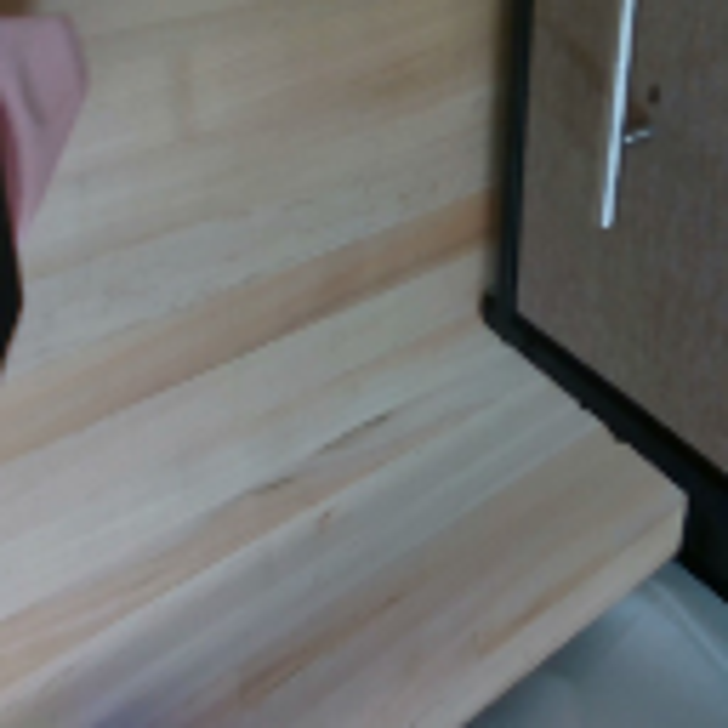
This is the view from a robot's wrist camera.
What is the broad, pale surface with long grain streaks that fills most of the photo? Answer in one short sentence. It is a light wooden board surface, like a shelf or countertop.
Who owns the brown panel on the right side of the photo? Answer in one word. Unknown
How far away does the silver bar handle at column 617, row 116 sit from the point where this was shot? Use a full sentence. The silver bar handle at column 617, row 116 appears at a camera distance of 41.0 cm.
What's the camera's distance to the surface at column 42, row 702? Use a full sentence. The z-distance from the camera to the surface at column 42, row 702 is 44.5 cm.
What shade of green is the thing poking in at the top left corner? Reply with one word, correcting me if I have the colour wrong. Pink
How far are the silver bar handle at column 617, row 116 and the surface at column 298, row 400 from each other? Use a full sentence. The silver bar handle at column 617, row 116 and the surface at column 298, row 400 sit about 24.2 cm from each other.
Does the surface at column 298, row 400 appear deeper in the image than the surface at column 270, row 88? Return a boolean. True
